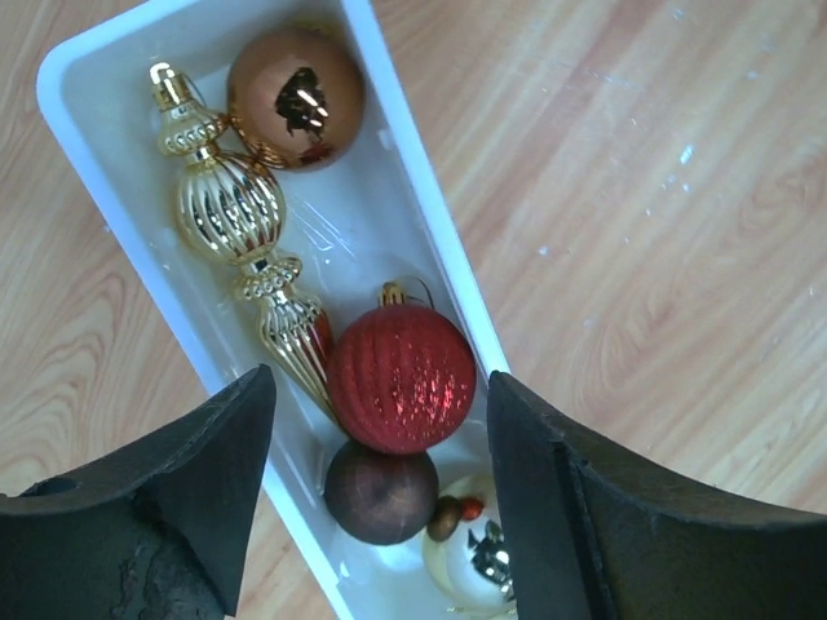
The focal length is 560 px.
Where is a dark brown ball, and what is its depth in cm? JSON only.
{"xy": [379, 485], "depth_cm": 22.3}
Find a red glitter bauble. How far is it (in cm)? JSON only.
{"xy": [402, 364], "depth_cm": 20.0}
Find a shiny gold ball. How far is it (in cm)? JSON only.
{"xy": [295, 76], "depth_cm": 17.7}
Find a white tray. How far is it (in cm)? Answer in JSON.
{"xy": [371, 233], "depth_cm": 23.2}
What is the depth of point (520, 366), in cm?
25.8
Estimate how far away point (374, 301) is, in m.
0.24
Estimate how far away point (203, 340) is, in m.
0.18
